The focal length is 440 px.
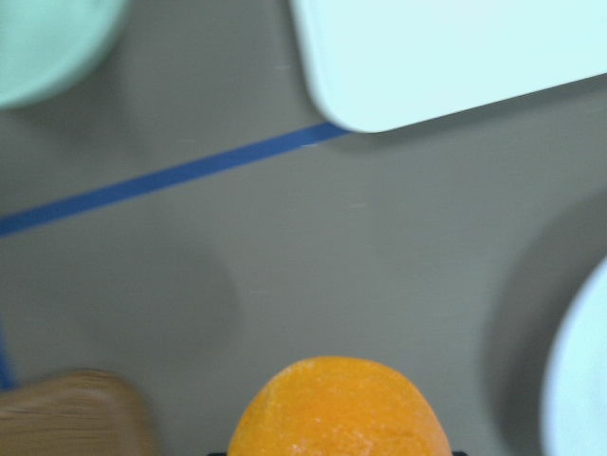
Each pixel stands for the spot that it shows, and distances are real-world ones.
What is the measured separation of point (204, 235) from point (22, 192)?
9.8 centimetres

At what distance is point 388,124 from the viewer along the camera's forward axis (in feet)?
0.811

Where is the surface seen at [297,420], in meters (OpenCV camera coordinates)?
(-0.002, 0.056, 0.129)

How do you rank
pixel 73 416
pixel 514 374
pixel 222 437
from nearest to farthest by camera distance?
pixel 73 416, pixel 222 437, pixel 514 374

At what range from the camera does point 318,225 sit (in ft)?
0.839

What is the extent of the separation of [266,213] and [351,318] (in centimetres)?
8.1

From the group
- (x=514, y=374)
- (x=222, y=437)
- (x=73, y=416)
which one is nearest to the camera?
(x=73, y=416)

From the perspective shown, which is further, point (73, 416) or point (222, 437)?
point (222, 437)

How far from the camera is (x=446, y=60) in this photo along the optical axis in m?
0.256

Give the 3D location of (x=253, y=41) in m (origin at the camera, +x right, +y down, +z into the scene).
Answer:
(-0.028, -0.104, 0.243)

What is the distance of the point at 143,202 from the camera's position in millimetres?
243

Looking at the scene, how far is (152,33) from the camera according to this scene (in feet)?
0.776

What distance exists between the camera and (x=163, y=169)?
243mm

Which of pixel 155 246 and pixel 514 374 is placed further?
pixel 514 374

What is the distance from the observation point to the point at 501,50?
0.260 meters

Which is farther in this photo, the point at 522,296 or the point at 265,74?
the point at 522,296

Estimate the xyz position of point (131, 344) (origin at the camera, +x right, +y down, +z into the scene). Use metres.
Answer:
(-0.096, 0.064, 0.247)

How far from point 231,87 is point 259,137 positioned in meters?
0.031

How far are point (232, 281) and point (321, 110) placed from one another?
0.110 m

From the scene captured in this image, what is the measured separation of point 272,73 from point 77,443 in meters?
0.225

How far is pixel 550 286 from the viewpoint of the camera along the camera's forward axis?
0.909 ft

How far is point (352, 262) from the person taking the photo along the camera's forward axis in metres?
0.260

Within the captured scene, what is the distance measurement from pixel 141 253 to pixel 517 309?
0.750ft
